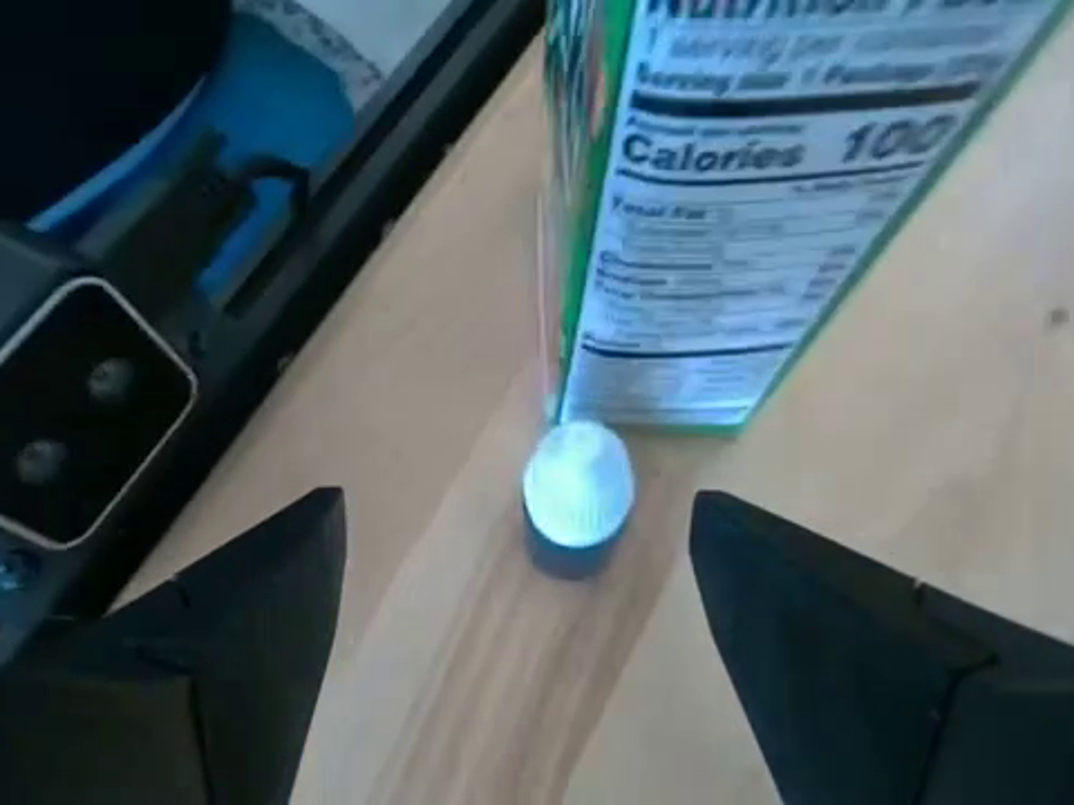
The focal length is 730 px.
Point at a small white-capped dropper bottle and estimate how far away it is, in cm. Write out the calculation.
Position in the image: (578, 486)
Edges: (522, 499), (634, 499)
Span in the image = 634 − 522 = 112 px
Actual span ≈ 1.9 cm
Depth = focal length × actual span ÷ span in the image = 730 × 1.9 ÷ 112 = 12.4 cm
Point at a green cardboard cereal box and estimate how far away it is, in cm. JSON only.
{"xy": [764, 202], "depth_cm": 8.6}
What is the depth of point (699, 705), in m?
0.13
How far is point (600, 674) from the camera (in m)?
0.14
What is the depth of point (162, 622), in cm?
6.5
